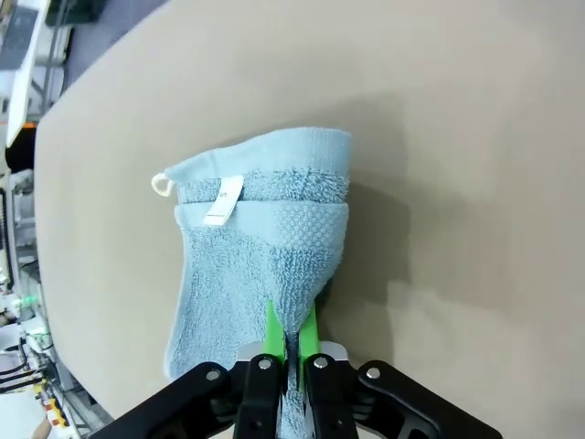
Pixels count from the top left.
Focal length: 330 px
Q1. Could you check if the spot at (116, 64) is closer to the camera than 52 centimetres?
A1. yes

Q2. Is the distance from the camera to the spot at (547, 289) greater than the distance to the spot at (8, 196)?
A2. no

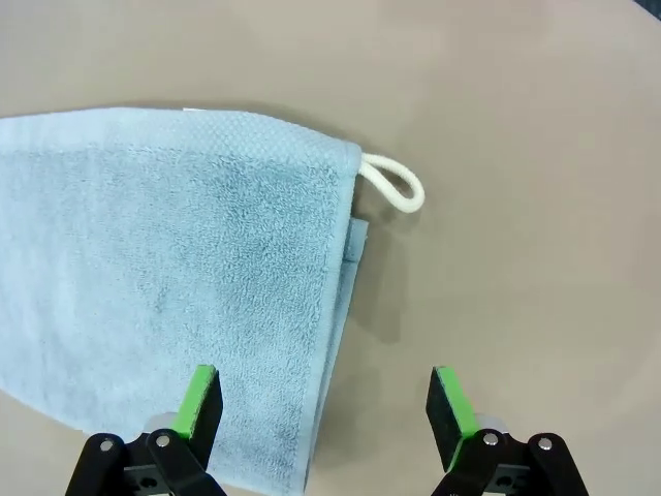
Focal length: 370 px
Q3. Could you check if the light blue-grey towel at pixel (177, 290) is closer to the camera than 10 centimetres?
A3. no

